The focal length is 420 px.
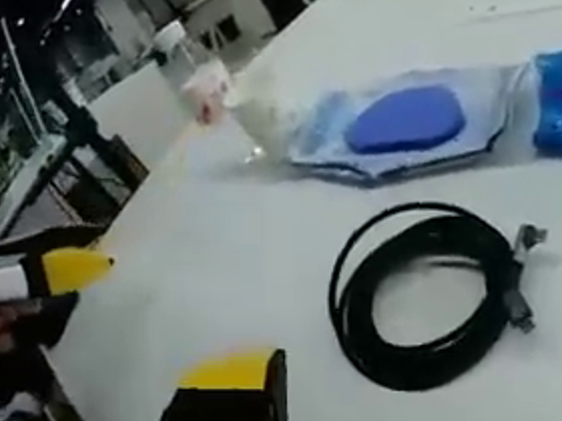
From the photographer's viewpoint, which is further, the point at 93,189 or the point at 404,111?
the point at 93,189

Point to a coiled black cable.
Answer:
(424, 293)

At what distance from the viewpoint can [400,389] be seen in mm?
198

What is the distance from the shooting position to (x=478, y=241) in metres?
0.212

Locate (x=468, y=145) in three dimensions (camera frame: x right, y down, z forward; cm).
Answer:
(13.0, -4.6, 27.3)

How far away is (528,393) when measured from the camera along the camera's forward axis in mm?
154

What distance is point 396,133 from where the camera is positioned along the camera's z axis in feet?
1.078

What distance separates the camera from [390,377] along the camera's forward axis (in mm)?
202

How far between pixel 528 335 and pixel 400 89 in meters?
0.266

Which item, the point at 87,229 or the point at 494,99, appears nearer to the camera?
the point at 494,99

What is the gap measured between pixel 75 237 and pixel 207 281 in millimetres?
141

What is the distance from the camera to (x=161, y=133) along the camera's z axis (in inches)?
80.99

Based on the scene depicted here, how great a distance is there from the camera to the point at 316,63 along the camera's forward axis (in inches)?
23.33

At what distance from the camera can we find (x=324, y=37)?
2.192ft

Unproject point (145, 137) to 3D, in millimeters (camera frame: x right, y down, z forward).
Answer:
(-691, -336, 2022)

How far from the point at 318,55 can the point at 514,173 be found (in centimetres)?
44.1

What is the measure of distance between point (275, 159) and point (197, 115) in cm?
10.6

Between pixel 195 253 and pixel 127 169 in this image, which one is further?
pixel 127 169
